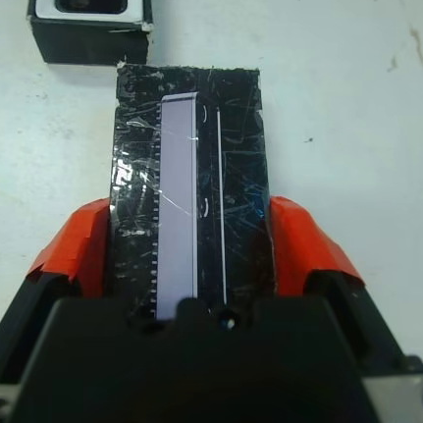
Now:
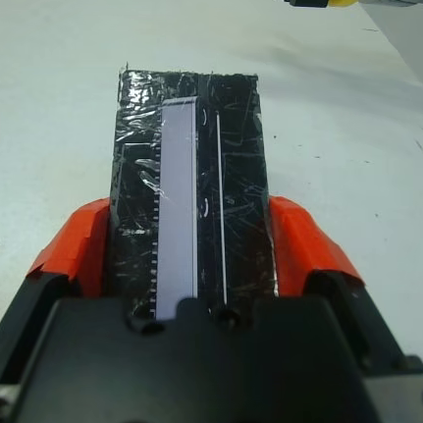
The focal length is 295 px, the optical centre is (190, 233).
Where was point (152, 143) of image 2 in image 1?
moved
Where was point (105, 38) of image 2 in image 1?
out of view
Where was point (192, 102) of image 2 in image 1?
moved
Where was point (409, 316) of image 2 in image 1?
[309, 91]
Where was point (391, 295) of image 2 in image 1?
[295, 75]
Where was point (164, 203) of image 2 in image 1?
moved
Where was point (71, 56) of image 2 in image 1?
out of view
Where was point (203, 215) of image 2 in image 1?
moved
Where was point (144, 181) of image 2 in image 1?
moved
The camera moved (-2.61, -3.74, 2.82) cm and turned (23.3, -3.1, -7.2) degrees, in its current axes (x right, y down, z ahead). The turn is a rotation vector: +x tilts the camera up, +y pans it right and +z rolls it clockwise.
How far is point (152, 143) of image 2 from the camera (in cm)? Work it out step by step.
Same point in image 1: it moved, so can't triangulate
Depth by eye: about 11.8 cm
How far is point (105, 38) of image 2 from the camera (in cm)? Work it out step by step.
Same point in image 1: out of view, so can't triangulate
Depth by eye: about 26.2 cm
